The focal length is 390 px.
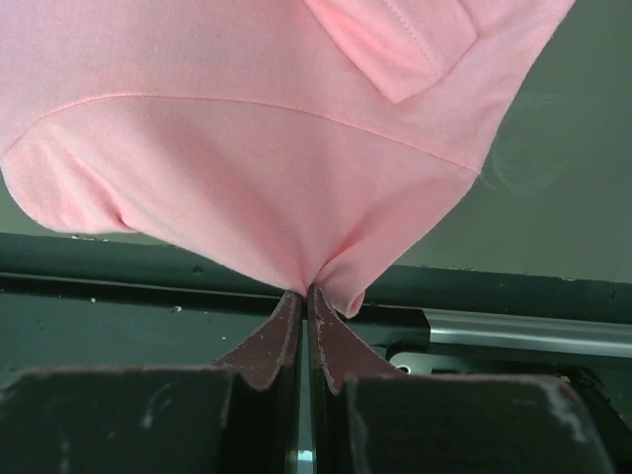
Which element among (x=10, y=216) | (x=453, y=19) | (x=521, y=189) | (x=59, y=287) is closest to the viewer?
(x=453, y=19)

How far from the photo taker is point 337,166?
0.16m

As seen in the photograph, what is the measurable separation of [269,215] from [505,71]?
4.28 inches

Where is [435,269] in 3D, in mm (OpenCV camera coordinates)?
(69, 17, 222)

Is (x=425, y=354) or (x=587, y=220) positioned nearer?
(x=587, y=220)

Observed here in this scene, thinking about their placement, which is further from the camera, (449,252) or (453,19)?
(449,252)

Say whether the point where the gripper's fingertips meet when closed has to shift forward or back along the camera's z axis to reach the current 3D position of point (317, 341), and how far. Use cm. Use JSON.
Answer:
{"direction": "back", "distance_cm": 5.8}

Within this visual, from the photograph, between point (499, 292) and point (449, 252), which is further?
point (499, 292)

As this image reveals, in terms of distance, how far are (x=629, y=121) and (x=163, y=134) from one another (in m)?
0.20

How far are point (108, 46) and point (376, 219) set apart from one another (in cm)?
12.9

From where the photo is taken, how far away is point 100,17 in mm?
150

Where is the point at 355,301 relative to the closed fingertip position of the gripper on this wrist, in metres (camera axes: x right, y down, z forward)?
(0.020, 0.006, 0.013)

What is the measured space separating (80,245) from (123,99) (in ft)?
0.36

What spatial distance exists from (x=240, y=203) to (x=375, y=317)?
11.7cm

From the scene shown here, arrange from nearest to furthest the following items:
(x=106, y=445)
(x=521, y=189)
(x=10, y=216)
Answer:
(x=106, y=445), (x=521, y=189), (x=10, y=216)

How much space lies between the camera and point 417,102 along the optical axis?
156 mm

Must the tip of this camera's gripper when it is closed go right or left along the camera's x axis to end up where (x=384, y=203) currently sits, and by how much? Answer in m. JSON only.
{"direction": "right", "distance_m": 0.033}

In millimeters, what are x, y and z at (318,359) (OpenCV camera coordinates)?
(1, 25, 81)

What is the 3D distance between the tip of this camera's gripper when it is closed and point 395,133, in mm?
75

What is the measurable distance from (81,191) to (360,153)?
0.12 metres

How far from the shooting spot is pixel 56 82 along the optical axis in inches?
6.21

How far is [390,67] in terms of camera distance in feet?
0.49

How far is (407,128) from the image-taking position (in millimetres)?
160

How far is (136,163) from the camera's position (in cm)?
15.6

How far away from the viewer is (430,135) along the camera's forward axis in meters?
0.16

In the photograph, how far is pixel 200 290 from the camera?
0.24 metres

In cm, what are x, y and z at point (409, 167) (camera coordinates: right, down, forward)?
(4.0, -3.1, 16.5)
